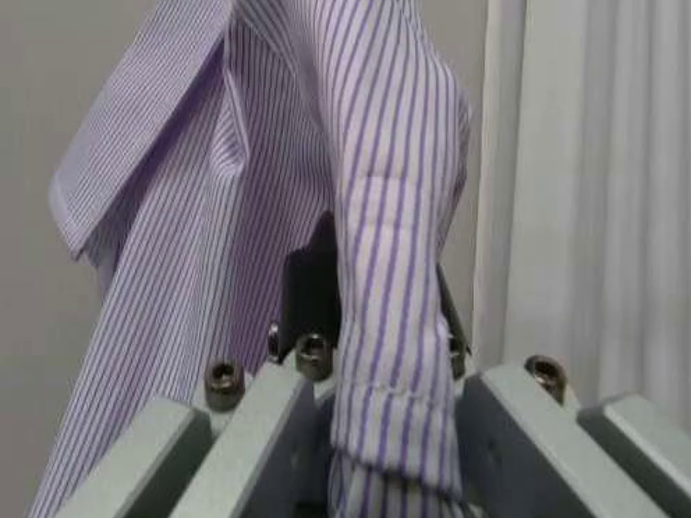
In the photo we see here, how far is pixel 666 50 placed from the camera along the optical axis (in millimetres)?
463

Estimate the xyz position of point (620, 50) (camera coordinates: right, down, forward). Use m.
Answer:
(0.281, -0.160, 0.481)

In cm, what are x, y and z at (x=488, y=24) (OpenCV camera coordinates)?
(18.0, -22.4, 58.4)

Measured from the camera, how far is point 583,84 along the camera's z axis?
494 millimetres

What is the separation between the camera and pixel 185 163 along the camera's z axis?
0.17 meters

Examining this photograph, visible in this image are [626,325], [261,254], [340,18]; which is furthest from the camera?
[626,325]

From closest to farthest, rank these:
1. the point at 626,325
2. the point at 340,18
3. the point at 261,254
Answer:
1. the point at 340,18
2. the point at 261,254
3. the point at 626,325

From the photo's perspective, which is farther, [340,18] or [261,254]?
[261,254]

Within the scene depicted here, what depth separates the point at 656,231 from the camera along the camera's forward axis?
447mm

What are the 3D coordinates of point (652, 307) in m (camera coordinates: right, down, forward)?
(0.287, 0.033, 0.446)

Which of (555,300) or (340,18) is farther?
(555,300)

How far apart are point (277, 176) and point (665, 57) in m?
0.47

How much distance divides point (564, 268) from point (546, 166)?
8.6 centimetres

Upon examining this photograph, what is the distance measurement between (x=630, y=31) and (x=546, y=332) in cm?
24.5

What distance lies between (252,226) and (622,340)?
424mm

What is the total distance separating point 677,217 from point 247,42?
17.66 inches

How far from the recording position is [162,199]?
164 millimetres

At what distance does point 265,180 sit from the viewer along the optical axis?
0.509ft

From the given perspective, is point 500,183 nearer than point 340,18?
No

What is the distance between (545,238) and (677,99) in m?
0.15

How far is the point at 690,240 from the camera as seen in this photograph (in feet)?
1.44

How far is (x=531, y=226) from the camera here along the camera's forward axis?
512 millimetres

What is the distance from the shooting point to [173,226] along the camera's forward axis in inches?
6.42
